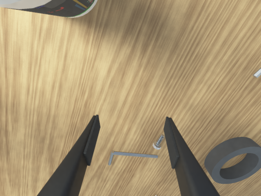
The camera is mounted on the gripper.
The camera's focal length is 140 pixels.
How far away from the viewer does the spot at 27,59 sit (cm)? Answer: approximately 15.6 cm
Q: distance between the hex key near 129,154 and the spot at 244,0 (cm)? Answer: approximately 25.8 cm
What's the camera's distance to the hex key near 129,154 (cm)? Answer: approximately 24.1 cm
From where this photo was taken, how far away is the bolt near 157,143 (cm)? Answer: approximately 23.0 cm
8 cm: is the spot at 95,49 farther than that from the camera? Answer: yes
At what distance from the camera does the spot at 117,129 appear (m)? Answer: approximately 0.218 m
